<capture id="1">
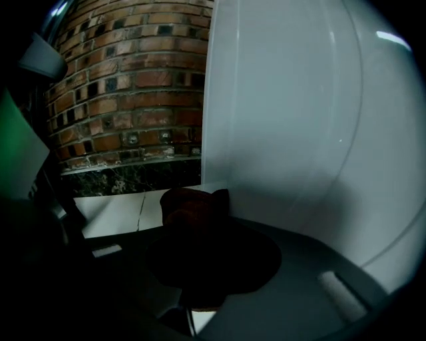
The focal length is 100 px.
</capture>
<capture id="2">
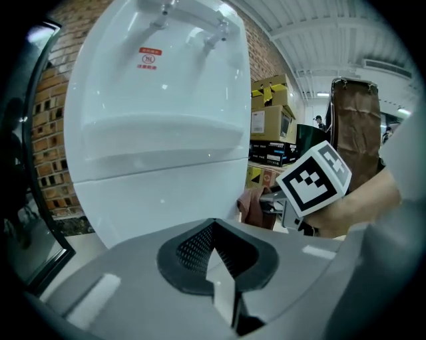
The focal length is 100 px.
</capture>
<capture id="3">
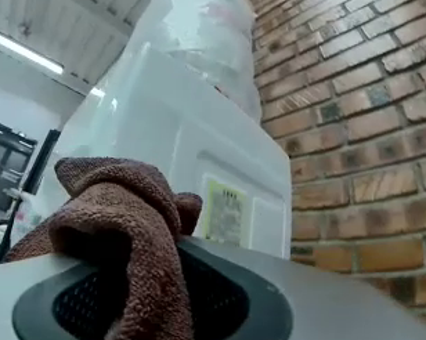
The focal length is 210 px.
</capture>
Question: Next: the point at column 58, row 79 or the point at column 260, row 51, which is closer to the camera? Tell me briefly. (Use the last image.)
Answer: The point at column 260, row 51, I think.

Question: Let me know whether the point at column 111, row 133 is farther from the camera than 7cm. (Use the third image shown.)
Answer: Yes.

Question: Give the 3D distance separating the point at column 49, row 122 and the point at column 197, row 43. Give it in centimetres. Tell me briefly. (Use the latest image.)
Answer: Roughly 423.8cm in a straight line.

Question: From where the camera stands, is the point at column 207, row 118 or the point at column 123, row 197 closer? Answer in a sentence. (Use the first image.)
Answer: The point at column 207, row 118 is nearer the lens.

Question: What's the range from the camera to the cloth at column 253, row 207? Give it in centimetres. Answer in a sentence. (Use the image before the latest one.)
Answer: I'd say 18.9cm.

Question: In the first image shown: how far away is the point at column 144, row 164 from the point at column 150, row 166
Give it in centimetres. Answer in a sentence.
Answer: They're about 1.9cm apart.

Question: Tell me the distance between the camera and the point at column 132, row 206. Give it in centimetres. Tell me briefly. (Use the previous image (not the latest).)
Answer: Somewhere near 9.8cm.

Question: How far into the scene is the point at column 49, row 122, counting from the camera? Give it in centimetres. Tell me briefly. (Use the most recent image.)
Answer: Somewhere near 311.0cm.

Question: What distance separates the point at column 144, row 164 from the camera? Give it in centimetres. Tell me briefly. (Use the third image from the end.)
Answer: Looks like 29.8cm.

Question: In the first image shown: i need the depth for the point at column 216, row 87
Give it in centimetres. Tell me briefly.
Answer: Close to 11.5cm.

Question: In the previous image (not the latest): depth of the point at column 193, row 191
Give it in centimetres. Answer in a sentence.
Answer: It's 14.9cm away.

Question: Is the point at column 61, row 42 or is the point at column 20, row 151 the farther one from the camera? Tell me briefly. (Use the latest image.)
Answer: The point at column 20, row 151, by depth.

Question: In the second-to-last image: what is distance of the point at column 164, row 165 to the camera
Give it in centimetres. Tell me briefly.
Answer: Approximately 11.3cm.

